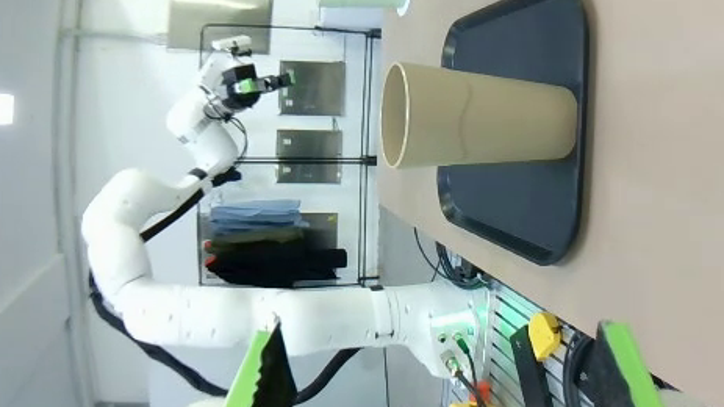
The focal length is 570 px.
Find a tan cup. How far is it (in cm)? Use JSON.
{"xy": [446, 118], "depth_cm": 42.8}
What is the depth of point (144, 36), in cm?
395.5
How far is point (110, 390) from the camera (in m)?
3.958
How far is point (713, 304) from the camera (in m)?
0.330
